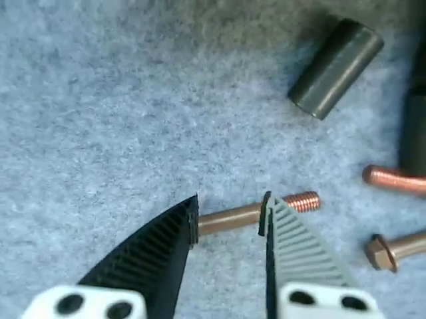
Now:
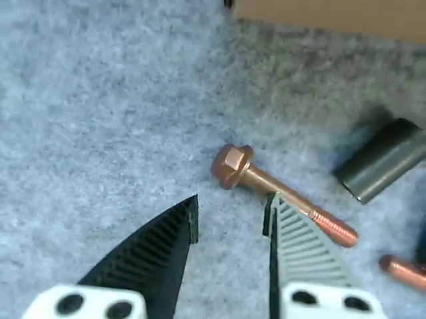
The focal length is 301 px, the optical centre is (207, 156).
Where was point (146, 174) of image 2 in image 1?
[109, 138]
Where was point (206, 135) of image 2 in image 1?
[152, 88]
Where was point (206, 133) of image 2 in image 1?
[152, 85]
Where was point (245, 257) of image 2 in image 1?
[227, 195]
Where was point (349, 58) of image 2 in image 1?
out of view
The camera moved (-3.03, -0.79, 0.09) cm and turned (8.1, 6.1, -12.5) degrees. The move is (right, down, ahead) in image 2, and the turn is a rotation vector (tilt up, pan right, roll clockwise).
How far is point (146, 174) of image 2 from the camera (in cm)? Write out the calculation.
Same point in image 1: (109, 138)
Lens distortion: small
Corrected for the turn = (109, 138) rotated by (-8.1, -6.1, 12.5) degrees = (75, 155)
Parallax in x = 75 − 146 = -71 px
Pixels from centre = 75 − 207 = -132 px
Depth = (focal length × move right − pixels from centre × move ahead) / parallax = (301 × (-3.03) − (-132) × 0.09) / (-71) = (-912.03 − (-11.88)) / (-71) = -900.15 / (-71) = 12.7 cm
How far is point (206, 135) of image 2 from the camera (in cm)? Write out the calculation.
Same point in image 1: (152, 88)
Lens distortion: small
Corrected for the turn = (152, 88) rotated by (-8.1, -6.1, 12.5) degrees = (132, 117)
Parallax in x = 132 − 206 = -74 px
Pixels from centre = 132 − 207 = -75 px
Depth = (focal length × move right − pixels from centre × move ahead) / parallax = (301 × (-3.03) − (-75) × 0.09) / (-74) = (-912.03 − (-6.75)) / (-74) = -905.28 / (-74) = 12.2 cm
